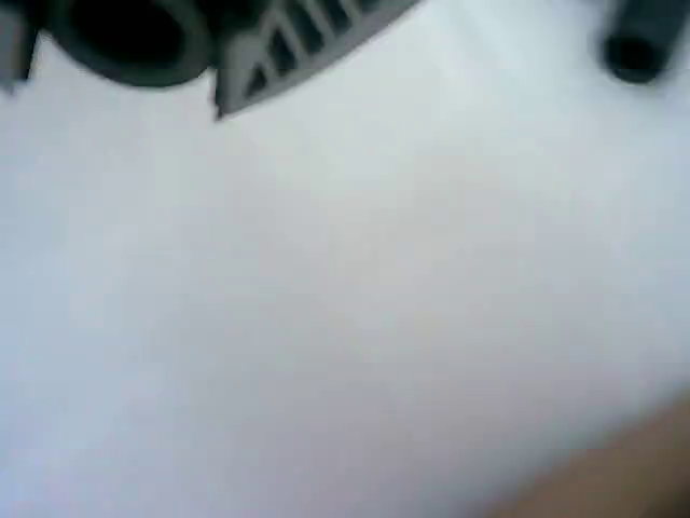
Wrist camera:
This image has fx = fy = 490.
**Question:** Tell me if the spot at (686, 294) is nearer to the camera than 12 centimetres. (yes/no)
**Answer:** No.

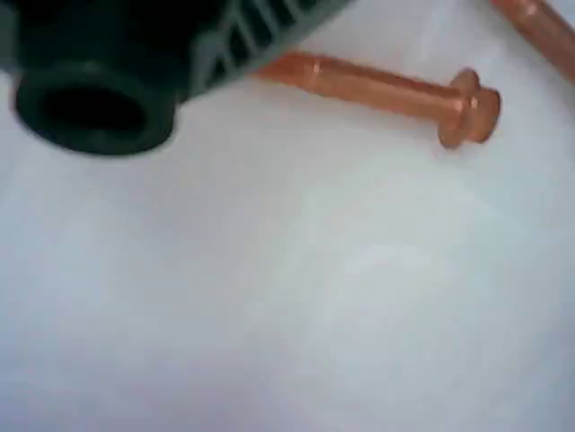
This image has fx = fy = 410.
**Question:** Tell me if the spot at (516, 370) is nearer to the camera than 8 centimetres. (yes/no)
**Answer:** No.

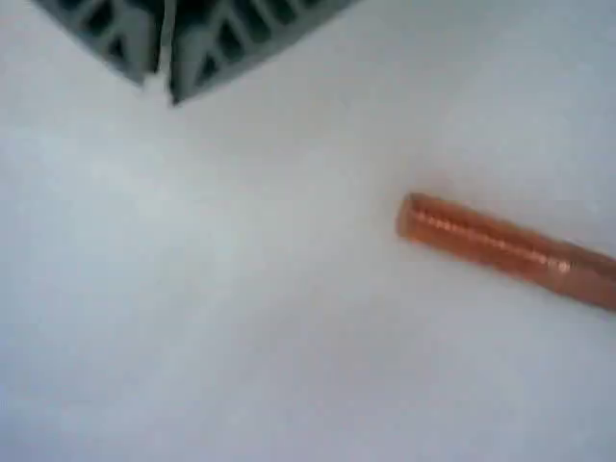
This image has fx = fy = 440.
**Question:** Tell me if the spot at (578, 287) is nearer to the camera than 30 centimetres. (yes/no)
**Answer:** Yes.

